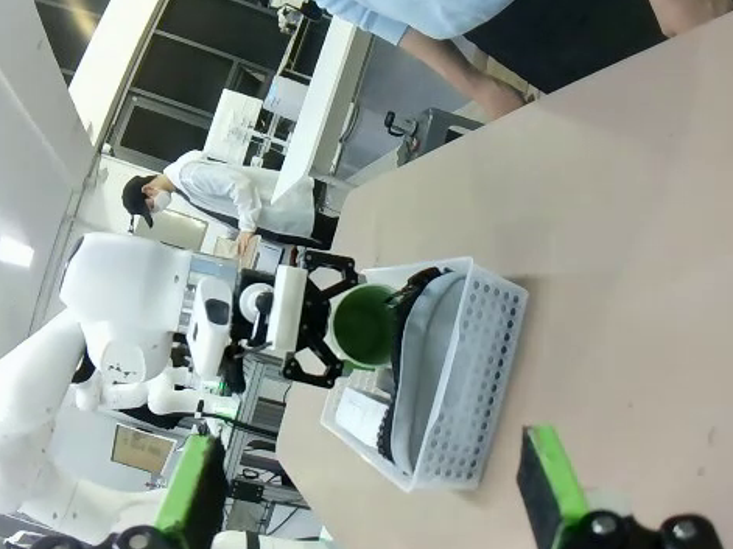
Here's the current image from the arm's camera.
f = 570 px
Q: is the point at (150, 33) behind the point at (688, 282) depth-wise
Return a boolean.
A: true
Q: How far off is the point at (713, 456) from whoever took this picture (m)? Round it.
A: 0.3 m
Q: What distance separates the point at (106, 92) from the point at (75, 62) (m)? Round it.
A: 0.4 m
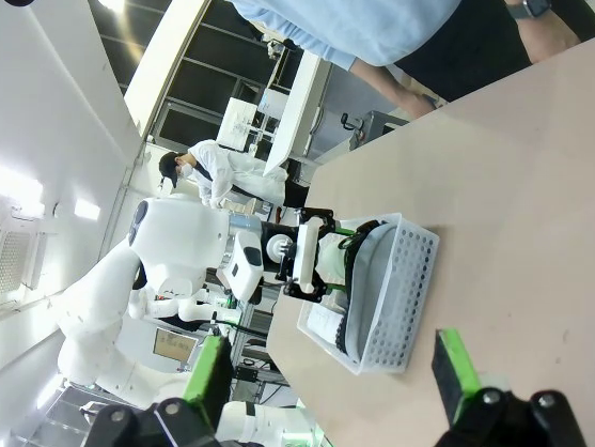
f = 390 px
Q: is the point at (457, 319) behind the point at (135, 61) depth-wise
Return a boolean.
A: false
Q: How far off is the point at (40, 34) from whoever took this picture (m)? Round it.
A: 2.4 m
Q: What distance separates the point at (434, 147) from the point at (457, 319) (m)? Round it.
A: 0.3 m
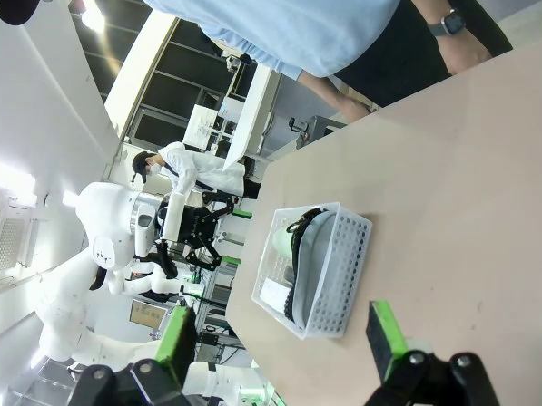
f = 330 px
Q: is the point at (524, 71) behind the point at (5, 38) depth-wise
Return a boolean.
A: false
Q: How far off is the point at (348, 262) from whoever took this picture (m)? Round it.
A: 0.5 m
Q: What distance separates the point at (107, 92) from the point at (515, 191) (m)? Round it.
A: 5.3 m
